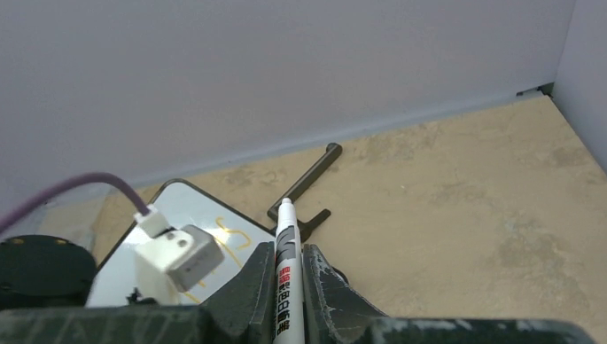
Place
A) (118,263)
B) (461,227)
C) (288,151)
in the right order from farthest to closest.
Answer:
1. (288,151)
2. (461,227)
3. (118,263)

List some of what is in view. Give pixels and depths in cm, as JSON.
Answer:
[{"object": "white marker pen", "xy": [285, 225], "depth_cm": 15.4}, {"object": "dark rod", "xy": [307, 181], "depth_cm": 71.1}]

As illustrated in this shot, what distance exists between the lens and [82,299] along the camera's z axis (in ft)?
0.71

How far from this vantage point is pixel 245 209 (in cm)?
72.6

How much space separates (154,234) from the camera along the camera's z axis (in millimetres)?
286

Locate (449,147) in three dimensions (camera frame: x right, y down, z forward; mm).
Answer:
(258, -43, 688)

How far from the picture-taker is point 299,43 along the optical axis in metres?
0.66

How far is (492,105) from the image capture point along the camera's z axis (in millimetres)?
736

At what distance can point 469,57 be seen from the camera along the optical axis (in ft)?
2.24

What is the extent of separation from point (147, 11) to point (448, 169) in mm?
555

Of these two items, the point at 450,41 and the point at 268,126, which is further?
the point at 268,126

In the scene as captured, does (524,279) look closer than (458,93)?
Yes

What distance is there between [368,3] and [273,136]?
317 mm

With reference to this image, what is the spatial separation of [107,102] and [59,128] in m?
0.14

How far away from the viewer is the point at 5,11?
0.60 m

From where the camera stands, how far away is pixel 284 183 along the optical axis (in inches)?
29.27

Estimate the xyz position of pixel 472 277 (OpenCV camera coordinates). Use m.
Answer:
(0.232, 0.144, 0.524)

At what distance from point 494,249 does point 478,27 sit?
0.36 metres
